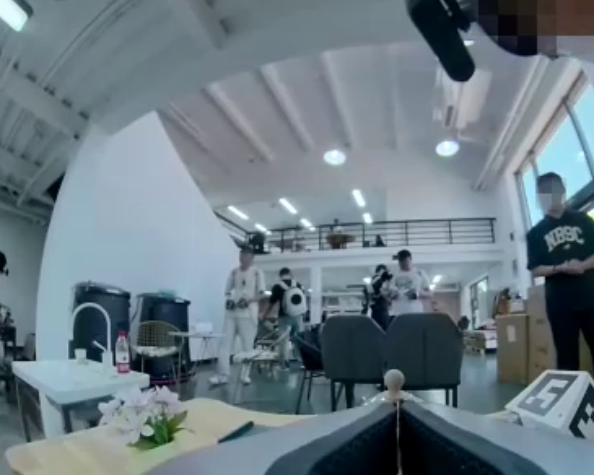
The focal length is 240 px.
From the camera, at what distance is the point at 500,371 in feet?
6.258

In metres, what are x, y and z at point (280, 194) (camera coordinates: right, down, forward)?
(-0.495, -1.267, 7.609)

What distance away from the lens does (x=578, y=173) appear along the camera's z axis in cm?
232.8

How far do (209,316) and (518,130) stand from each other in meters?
7.104

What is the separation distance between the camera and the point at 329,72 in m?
4.749

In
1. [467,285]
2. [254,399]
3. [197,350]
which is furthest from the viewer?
[467,285]

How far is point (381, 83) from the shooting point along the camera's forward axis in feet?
15.862

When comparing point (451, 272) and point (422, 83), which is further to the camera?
point (451, 272)

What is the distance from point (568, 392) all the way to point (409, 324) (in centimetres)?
112.2

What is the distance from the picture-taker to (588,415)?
64 millimetres

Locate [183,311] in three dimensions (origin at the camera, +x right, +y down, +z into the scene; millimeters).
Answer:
(-1469, 868, 3114)

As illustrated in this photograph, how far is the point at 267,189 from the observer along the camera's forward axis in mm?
7831

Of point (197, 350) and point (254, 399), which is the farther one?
point (197, 350)

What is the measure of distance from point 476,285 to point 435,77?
16.849ft

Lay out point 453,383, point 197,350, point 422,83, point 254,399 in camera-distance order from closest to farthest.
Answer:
point 453,383
point 254,399
point 197,350
point 422,83

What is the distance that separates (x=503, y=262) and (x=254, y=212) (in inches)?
295.60

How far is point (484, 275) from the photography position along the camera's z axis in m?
5.094

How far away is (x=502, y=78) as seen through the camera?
3290mm

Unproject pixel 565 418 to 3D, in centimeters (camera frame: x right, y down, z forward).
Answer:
(17.5, 12.4, 7.1)

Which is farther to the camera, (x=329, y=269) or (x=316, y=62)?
(x=329, y=269)

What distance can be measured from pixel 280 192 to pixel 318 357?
20.591 ft

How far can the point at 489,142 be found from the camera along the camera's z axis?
4.743m

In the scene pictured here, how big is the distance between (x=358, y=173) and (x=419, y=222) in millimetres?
2170
